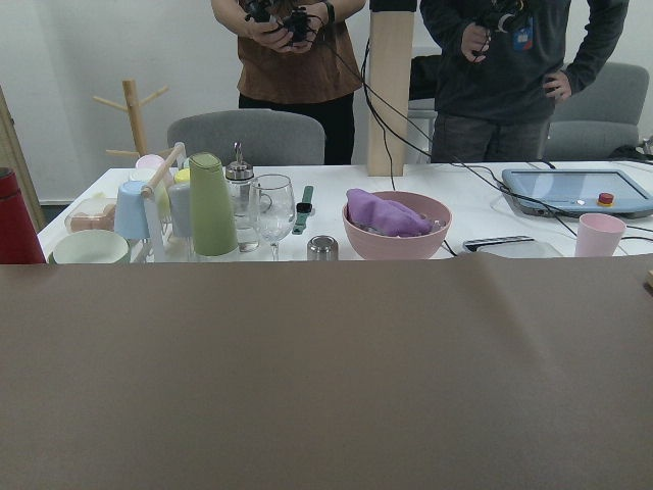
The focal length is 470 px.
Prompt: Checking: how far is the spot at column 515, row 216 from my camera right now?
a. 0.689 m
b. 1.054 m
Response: b.

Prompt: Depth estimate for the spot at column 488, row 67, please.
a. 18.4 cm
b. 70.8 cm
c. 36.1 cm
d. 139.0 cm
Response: d.

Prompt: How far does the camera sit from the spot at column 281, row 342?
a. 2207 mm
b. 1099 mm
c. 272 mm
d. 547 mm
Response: d.

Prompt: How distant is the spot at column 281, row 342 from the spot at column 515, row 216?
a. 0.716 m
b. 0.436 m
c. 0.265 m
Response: a.

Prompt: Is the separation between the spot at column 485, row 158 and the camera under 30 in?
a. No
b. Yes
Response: a.

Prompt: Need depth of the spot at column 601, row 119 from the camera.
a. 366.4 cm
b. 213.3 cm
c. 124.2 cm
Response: b.

